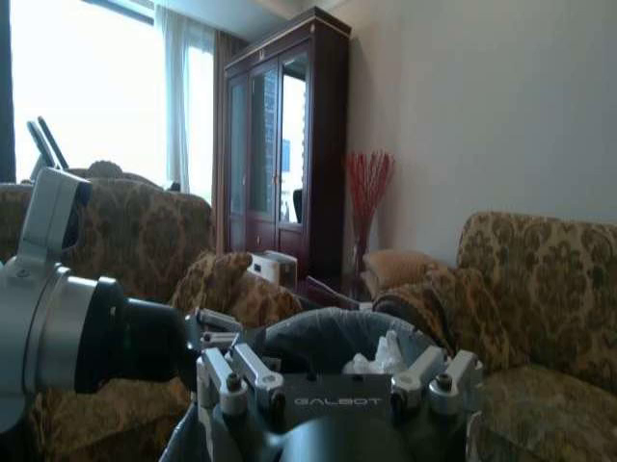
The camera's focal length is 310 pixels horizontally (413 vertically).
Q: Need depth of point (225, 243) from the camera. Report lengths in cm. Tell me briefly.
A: Point (225, 243) lies at roughly 382.6 centimetres from the camera.
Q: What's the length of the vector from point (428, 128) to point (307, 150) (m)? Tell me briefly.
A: The distance from point (428, 128) to point (307, 150) is 0.930 metres.
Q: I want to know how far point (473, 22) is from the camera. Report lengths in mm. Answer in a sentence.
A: The estimated depth of point (473, 22) from the camera is 1986 millimetres.
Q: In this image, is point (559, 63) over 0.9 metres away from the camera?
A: yes
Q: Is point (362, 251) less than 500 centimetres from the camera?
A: yes
